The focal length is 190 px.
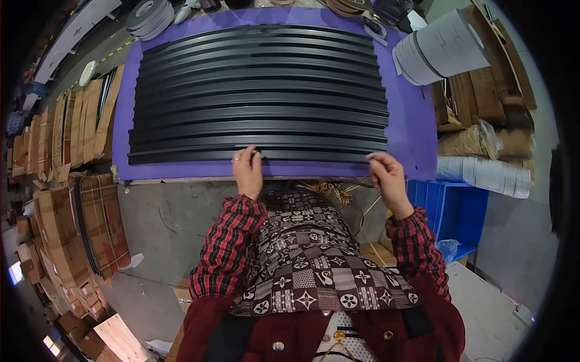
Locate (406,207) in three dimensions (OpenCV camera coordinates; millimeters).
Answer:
(229, 30, 282)

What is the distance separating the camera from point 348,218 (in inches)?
49.41

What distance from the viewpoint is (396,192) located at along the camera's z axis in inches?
11.25

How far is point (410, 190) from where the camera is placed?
3.830 ft

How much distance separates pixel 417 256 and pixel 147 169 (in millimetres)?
755

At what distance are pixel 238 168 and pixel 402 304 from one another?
14.94 inches

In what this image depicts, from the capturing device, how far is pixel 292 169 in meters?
0.504

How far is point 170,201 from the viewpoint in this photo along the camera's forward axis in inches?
48.81

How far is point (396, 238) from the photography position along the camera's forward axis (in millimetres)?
298

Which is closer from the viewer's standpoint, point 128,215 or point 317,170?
point 317,170

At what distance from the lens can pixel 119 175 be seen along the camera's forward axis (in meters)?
0.476

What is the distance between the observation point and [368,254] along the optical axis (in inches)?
43.79

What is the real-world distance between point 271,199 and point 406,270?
1.837ft

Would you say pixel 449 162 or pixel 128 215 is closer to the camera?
pixel 449 162

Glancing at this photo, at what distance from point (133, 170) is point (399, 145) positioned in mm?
853

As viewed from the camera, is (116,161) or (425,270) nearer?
(425,270)

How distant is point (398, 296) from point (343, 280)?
8.3cm

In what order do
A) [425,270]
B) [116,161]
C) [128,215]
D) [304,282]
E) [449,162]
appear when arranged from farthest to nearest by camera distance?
1. [128,215]
2. [449,162]
3. [116,161]
4. [425,270]
5. [304,282]

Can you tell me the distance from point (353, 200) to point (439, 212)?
0.624m

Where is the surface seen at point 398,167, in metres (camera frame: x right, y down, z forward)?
(0.212, -0.042, 0.286)

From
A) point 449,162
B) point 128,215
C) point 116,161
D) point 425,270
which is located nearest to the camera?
point 425,270

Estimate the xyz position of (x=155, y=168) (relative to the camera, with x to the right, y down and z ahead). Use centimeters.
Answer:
(-40.2, -7.4, 49.8)

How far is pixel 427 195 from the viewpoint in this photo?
38.13 inches
